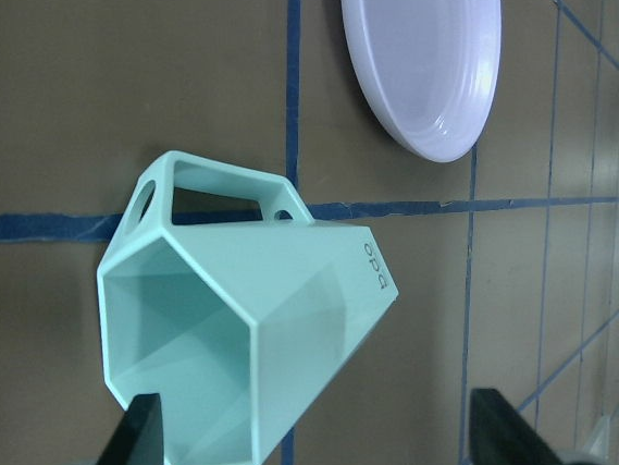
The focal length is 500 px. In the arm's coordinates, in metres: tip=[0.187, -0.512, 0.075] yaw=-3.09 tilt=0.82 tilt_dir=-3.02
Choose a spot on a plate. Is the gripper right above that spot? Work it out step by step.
Plate: pixel (421, 16)
Spot straight below the gripper: (304, 399)
Offset right in the image ≈ 0.212 m
Offset up in the image ≈ 0.185 m
Image right, in the arm's axes = (cos(yaw), sin(yaw)) = (cos(-3.09), sin(-3.09)) = (-0.999, -0.052)
Image up, in the arm's axes = (-sin(yaw), cos(yaw)) = (0.052, -0.999)
Move = offset right * image right + offset up * image up = 0.212 * (-0.999, -0.052) + 0.185 * (0.052, -0.999) = (-0.202, -0.196) m
Goal = tip + move = (0.187, -0.512) + (-0.202, -0.196) = (-0.015, -0.708) m
Length of the move = sqrt((-0.202)^2 + (-0.196)^2) = 0.281 m
Lined up (within 0.02 m)? 0.281 >= 0.02, so no
